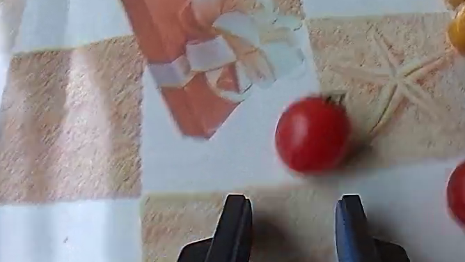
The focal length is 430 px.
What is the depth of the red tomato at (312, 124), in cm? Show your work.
True size: about 2.3 cm
Edges: (312, 96), (312, 173)
Apparent size = 173 - 96 = 77 px
Distance from the camera = focal length * true size / apparent size = 430 * 2.3 / 77 = 12.8 cm
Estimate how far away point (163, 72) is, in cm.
15.4
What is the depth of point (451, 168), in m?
0.140
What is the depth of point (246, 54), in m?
0.160
